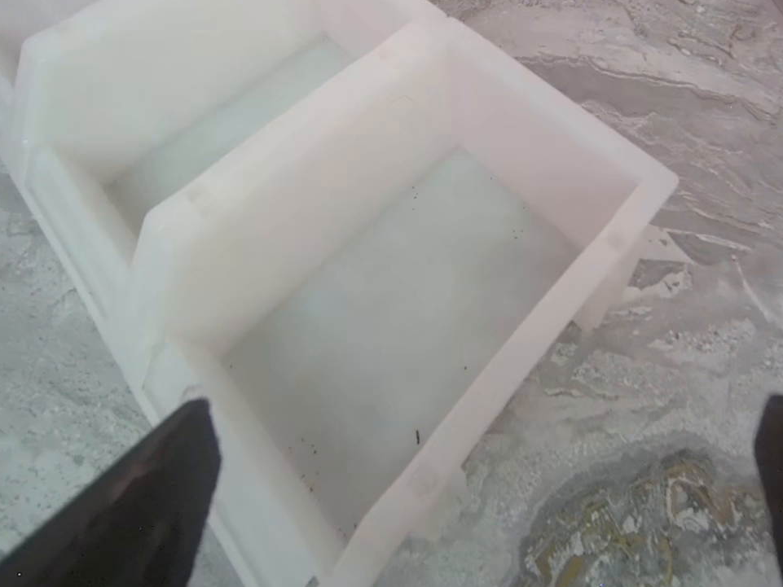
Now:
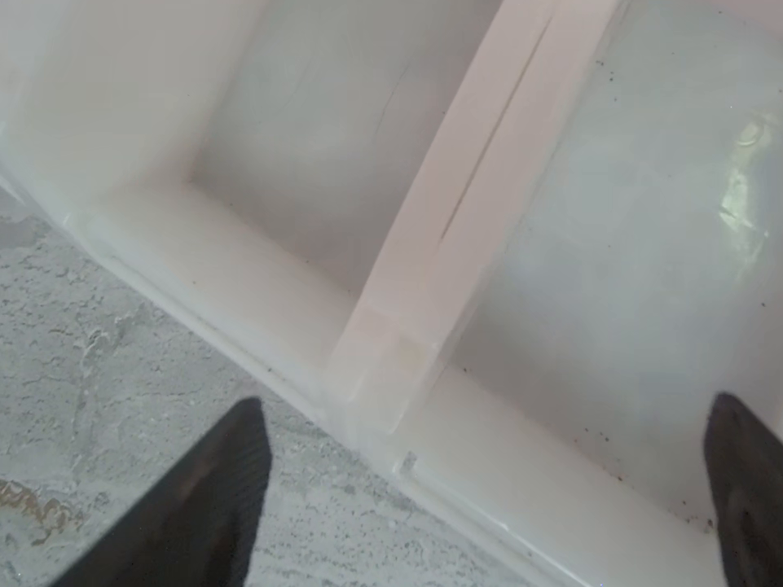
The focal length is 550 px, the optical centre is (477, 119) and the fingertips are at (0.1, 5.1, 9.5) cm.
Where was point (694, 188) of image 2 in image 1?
[439, 277]
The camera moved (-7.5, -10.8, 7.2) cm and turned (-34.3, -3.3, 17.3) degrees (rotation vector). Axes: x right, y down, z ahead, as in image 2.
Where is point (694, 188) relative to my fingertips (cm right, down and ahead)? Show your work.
Match in image 1: (439, 277)
Lens distortion: small
Without the rotation = (439, 277) rotated by (34.3, 3.3, -17.3) degrees = (469, -58)
Disparity in y = -58 - 188 = -246 px
Pixels from centre = -58 - 119 = -177 px
Depth = (focal length * move down - pixels from centre * move ahead) / disparity = (550 * (-10.8) - (-177) * 7.2) / (-246) = (-5940 - (-1274.4)) / (-246) = -4665.6 / (-246) = 19.0 cm
Right of the camera ≈ 7.5 cm
Down from the camera ≈ 2.2 cm
From the fingertips = (right, down, depth) - fingertips = (7.5, 2.2, 19.0) - (0.1, 5.1, 9.5) = (7.4, -2.9, 9.5) cm
Would the fingertips close on that exact spot? no
